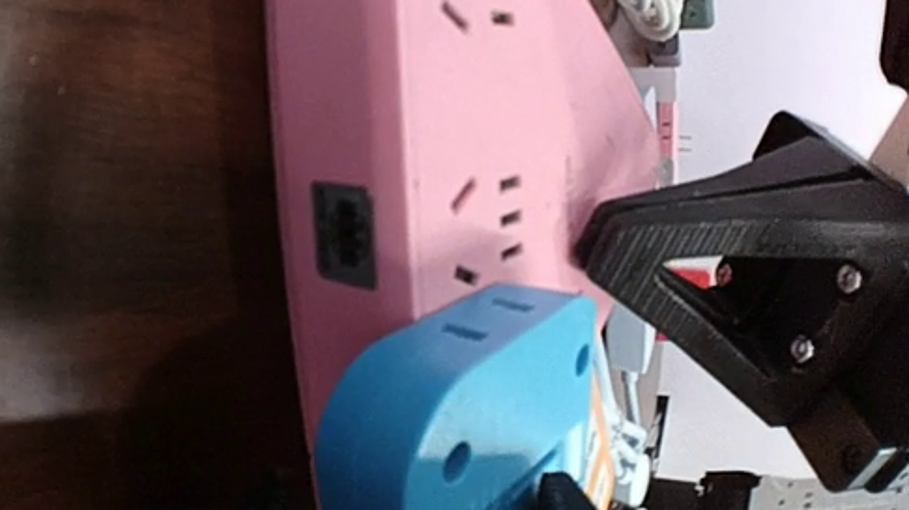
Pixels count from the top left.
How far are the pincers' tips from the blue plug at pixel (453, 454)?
2.6 centimeters
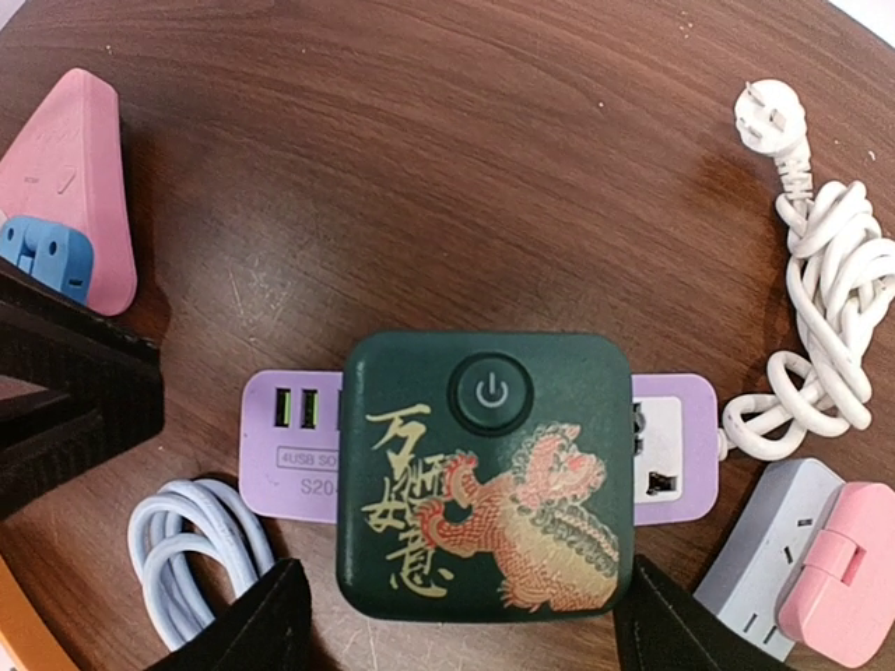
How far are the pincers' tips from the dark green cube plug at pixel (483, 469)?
3.3 centimeters
